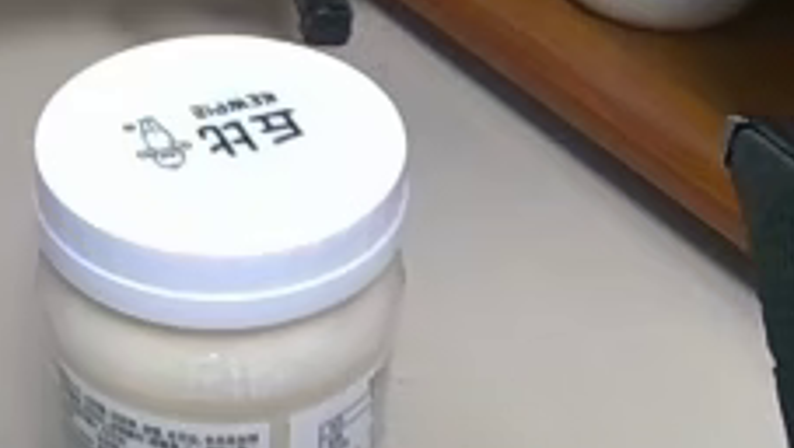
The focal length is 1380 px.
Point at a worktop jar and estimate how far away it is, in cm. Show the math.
Pixel: (222, 173)
Edge pixels: (50, 350), (390, 350)
Apparent size = 390 − 50 = 340 px
True size ≈ 4.8 cm
Distance = focal length × true size ÷ apparent size = 1380 × 4.8 ÷ 340 = 19.5 cm
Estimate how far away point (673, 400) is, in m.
0.261
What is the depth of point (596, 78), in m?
0.310
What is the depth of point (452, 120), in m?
0.335
